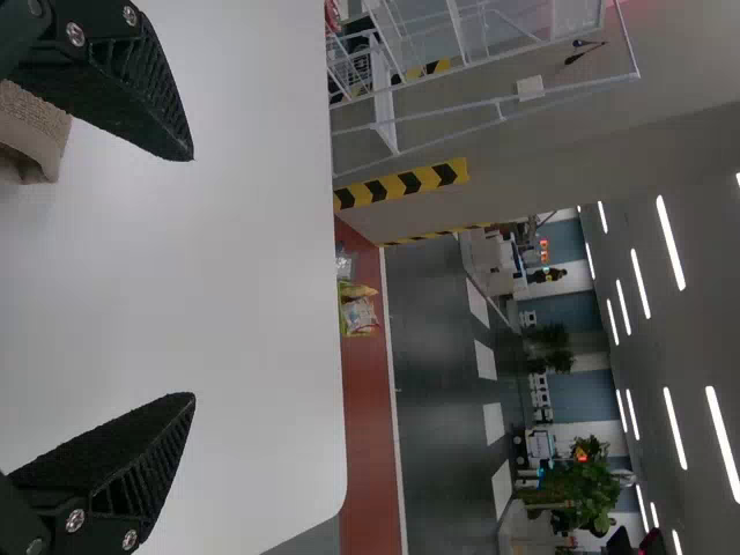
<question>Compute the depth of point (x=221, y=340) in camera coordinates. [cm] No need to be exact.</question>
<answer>The depth is 37 cm.</answer>
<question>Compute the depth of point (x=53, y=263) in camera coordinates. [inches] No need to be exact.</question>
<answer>Depth: 10 in.</answer>
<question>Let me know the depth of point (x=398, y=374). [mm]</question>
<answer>3426 mm from the camera.</answer>
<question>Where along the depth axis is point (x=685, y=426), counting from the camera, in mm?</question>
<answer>Estimated at 6657 mm.</answer>
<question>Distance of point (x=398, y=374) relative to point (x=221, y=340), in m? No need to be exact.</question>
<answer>Looks like 3.14 m.</answer>
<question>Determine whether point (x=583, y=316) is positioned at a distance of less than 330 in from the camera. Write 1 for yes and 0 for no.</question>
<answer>0</answer>
